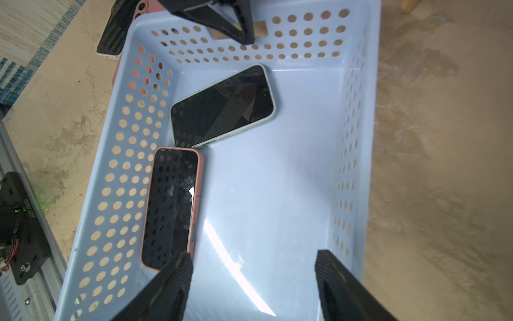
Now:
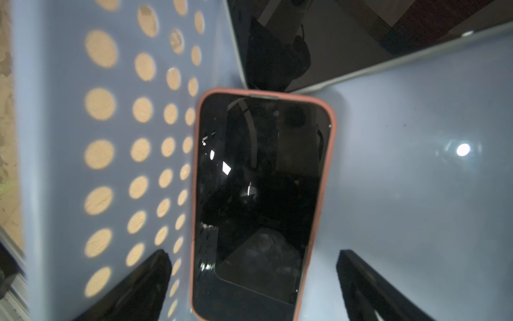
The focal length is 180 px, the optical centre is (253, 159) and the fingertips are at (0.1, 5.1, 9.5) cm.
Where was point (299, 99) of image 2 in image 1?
[188, 149]
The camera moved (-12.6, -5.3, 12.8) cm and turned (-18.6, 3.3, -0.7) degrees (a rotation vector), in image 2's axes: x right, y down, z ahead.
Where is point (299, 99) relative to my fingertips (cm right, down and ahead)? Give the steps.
Same point in image 1: (188, 149)
Lens distortion: small
Corrected for the turn = (188, 149) rotated by (18.6, -3.3, 0.7) degrees = (171, 85)
Parallax in x = 171 - 299 = -128 px
Pixels from centre = 171 - 253 = -82 px
Depth = (focal length · move right - pixels from centre · move ahead) / parallax = (180 · (-12.6) - (-82) · 12.8) / (-128) = (-2268 - (-1049.6)) / (-128) = -1218.4 / (-128) = 9.5 cm
Right of the camera ≈ 2.4 cm
Down from the camera ≈ -3.0 cm
Offset = (right, down, depth) - fingertips = (2.4, -3.0, 9.5) - (0.1, 5.1, 9.5) = (2.3, -8.1, 0.0) cm
Between the fingers? no
